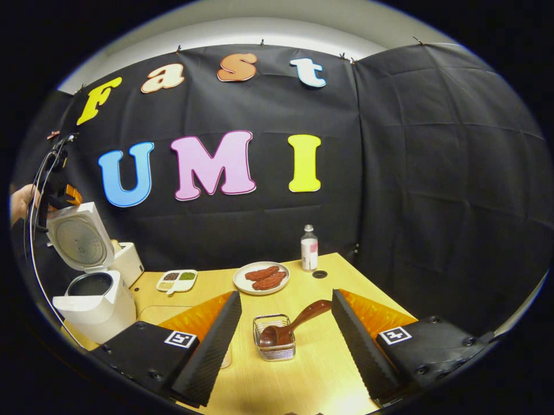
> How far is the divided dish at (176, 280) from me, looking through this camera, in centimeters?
58.3 centimeters.
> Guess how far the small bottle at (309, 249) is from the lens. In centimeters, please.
62.5 centimeters.
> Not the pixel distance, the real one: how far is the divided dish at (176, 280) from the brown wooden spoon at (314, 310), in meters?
0.580 meters.
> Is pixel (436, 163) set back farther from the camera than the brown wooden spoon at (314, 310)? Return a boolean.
True
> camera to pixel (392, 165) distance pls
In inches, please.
29.8 inches.
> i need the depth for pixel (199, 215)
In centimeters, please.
76.1 centimeters.
